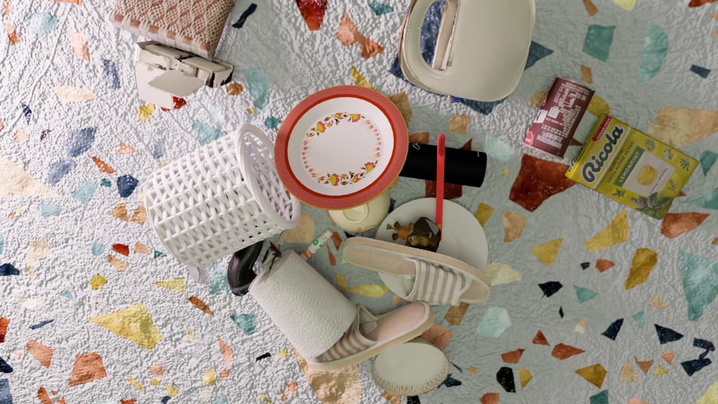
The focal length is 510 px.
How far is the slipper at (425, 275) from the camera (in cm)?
90.8
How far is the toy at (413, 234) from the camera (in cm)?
90.9
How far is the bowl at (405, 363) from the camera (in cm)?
97.5
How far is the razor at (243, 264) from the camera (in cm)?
97.4
